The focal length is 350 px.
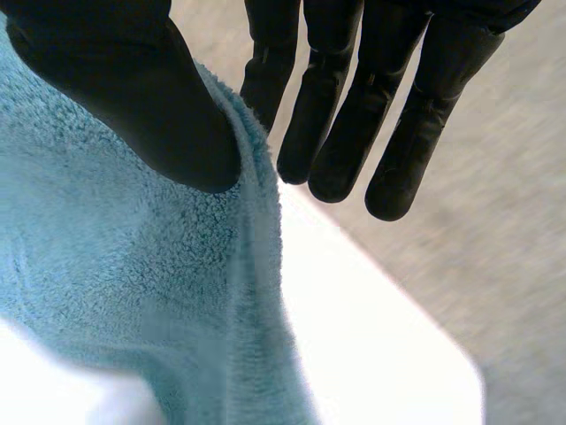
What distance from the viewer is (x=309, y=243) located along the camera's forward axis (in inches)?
25.59

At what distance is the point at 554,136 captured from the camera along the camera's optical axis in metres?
0.523

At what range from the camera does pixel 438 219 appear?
24.81 inches

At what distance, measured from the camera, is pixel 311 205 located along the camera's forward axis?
0.732 m

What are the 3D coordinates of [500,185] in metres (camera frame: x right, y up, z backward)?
(0.365, 0.040, -0.570)

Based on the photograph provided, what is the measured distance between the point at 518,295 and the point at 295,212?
1.361ft

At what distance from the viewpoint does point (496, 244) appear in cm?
59.3

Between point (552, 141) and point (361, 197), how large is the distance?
315 mm

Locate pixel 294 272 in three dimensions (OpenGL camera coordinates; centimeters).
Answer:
(2.5, -10.5, -58.5)

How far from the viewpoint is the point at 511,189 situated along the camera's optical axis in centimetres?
56.4

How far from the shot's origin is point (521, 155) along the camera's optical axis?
1.797 ft

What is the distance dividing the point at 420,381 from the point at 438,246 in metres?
0.234

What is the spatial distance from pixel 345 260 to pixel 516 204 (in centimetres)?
30.2

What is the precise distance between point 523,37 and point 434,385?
553mm

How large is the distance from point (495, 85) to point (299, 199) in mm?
392

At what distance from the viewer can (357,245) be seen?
2.350ft

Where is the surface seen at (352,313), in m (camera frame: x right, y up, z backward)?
(0.122, -0.175, -0.585)

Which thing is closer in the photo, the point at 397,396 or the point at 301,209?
the point at 397,396

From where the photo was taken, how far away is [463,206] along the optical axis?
1.985ft
